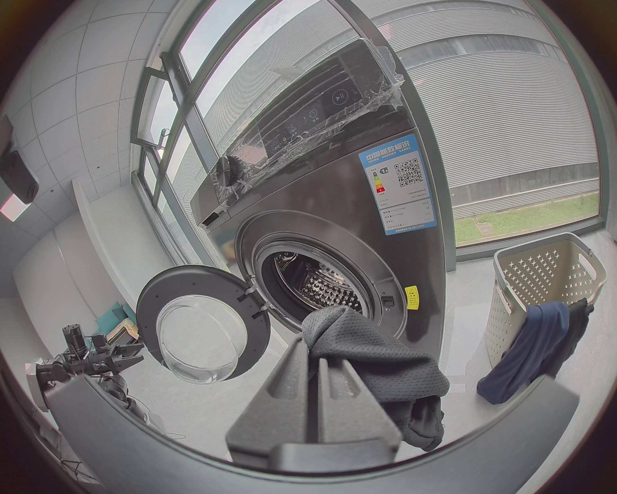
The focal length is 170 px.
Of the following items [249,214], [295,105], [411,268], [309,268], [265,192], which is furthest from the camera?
[309,268]

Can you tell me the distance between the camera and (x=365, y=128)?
154 mm

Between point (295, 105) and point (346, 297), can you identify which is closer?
point (295, 105)

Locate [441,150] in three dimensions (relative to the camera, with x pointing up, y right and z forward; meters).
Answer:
(0.483, 0.660, 0.624)

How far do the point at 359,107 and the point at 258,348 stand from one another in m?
0.669

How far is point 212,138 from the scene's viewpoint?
1242 mm

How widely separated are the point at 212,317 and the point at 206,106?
5.734 ft

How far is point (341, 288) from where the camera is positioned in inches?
24.42

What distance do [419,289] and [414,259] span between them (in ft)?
0.194

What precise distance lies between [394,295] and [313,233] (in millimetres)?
176

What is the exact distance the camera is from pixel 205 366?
1.381ft

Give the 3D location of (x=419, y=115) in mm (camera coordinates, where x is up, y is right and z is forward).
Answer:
(540, 453, 499)

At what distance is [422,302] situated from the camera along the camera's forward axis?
0.234m

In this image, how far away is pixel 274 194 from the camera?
266mm

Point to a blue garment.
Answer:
(530, 348)

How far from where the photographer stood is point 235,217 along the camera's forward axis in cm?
35.7

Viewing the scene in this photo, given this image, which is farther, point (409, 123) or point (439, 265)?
point (439, 265)

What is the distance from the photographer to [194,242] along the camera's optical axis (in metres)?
2.378
